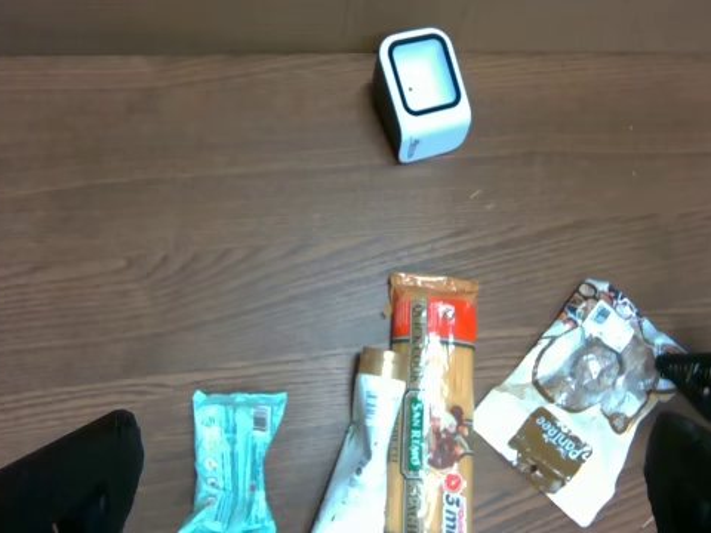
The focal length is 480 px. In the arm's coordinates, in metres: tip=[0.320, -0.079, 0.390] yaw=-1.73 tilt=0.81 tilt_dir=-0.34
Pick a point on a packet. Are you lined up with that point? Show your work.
Packet: at (237, 419)
Where the gripper would land, going straight down: (302, 436)
Gap right in the image ≈ -0.060 m
Gap up in the image ≈ 0.014 m
Image right, in the arm's axes = (cos(yaw), sin(yaw)) = (cos(-1.73), sin(-1.73)) = (-0.159, -0.987)
Image up, in the arm's axes = (-sin(yaw), cos(yaw)) = (0.987, -0.159)
Move = gap right × image right + gap up × image up = -0.060 × (-0.159, -0.987) + 0.014 × (0.987, -0.159) = (0.023, 0.057) m
Target = tip + move = (0.320, -0.079) + (0.023, 0.057) = (0.343, -0.022) m
Distance to move = √(0.023² + 0.057²) = 0.061 m
Lined up (within 0.02 m)? 0.061 ≥ 0.02, so no
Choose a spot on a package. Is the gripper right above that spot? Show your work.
Package: at (431, 298)
Where the gripper would land, going straight down: (302, 436)
Gap right in the image ≈ 0.122 m
Gap up in the image ≈ 0.139 m
Image right, in the arm's axes = (cos(yaw), sin(yaw)) = (cos(-1.73), sin(-1.73)) = (-0.159, -0.987)
Image up, in the arm's axes = (-sin(yaw), cos(yaw)) = (0.987, -0.159)
Move = gap right × image right + gap up × image up = 0.122 × (-0.159, -0.987) + 0.139 × (0.987, -0.159) = (0.118, -0.143) m
Target = tip + move = (0.320, -0.079) + (0.118, -0.143) = (0.438, -0.222) m
Distance to move = √(0.118² + (-0.143)²) = 0.185 m
Lined up (within 0.02 m)? 0.185 ≥ 0.02, so no
